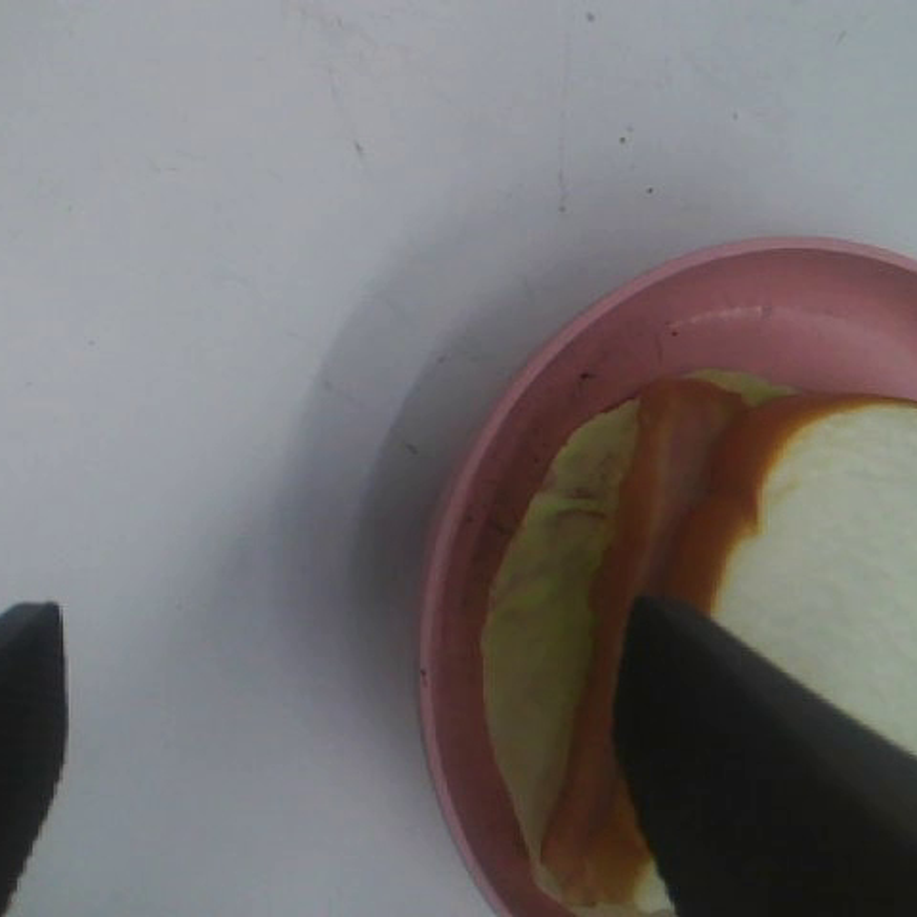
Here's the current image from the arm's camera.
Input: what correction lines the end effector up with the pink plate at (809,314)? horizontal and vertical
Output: Right: 0.128 m; up: 0.007 m.
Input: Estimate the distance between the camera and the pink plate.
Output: 0.260 m.
